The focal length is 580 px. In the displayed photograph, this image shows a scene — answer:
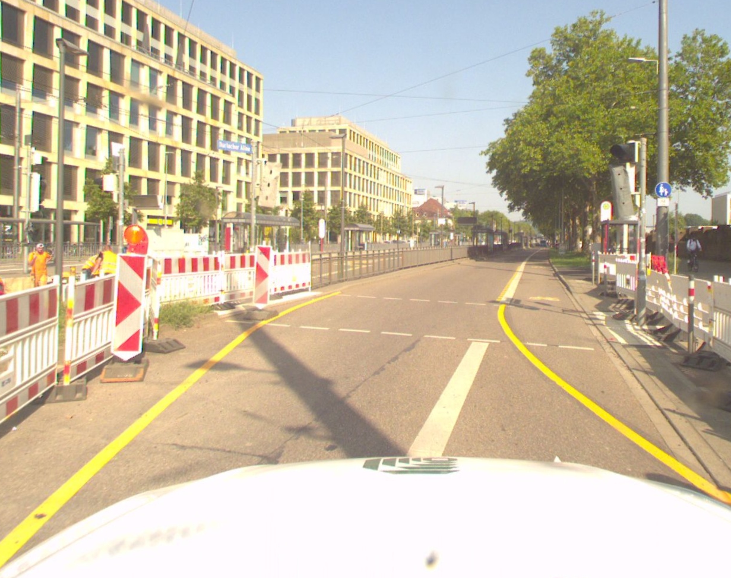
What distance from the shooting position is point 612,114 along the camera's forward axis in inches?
1386

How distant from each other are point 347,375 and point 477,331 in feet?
12.9

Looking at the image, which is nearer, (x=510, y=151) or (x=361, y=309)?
(x=361, y=309)

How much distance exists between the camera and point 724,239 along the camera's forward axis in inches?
1536

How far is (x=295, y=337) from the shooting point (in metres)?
9.57

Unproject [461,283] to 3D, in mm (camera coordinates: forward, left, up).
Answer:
(22733, -3873, 266)

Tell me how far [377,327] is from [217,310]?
10.3ft

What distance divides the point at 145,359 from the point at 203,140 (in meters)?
65.5

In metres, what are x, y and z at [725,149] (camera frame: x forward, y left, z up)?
(40.25, -26.73, 10.17)

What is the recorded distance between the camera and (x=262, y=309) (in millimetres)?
10537

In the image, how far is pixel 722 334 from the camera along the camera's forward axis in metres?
7.01

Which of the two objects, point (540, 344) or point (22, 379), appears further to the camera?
point (540, 344)

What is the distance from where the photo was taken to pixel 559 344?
30.5 feet

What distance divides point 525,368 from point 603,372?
953mm

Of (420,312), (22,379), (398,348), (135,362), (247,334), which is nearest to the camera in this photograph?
(22,379)

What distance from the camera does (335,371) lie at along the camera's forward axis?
7.13 meters

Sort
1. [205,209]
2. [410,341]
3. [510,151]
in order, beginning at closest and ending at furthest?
[410,341]
[510,151]
[205,209]

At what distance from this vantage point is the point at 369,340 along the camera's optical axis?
921 cm

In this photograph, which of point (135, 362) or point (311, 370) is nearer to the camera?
point (135, 362)

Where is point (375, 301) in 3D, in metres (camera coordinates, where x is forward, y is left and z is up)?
(15.15, -0.31, -0.29)

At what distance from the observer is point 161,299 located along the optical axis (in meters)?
7.81

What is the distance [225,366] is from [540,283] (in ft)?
63.9

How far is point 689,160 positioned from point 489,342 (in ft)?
128
